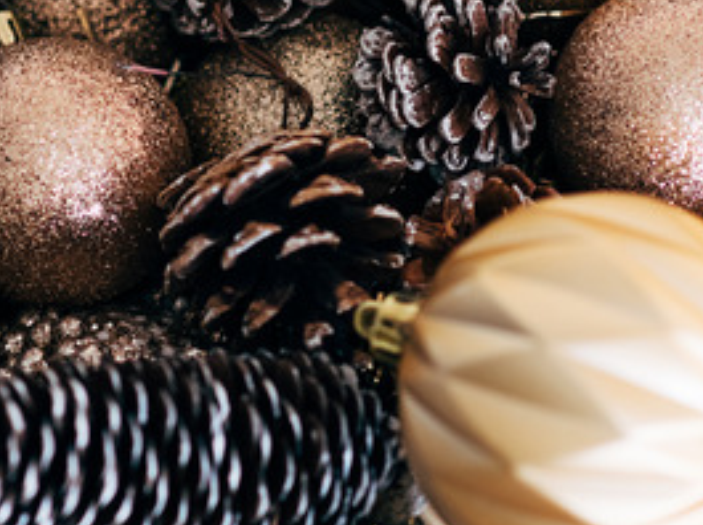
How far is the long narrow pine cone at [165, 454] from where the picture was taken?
The distance from the camera to the long narrow pine cone at [165, 454] is 42 centimetres.
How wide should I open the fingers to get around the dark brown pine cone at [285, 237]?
The width of the dark brown pine cone at [285, 237] is 6 centimetres.
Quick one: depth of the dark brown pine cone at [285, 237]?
The range from the camera to the dark brown pine cone at [285, 237] is 45 centimetres.
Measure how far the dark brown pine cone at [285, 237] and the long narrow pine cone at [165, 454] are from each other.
Straight-line distance, the dark brown pine cone at [285, 237] to the long narrow pine cone at [165, 454]: 6 centimetres.
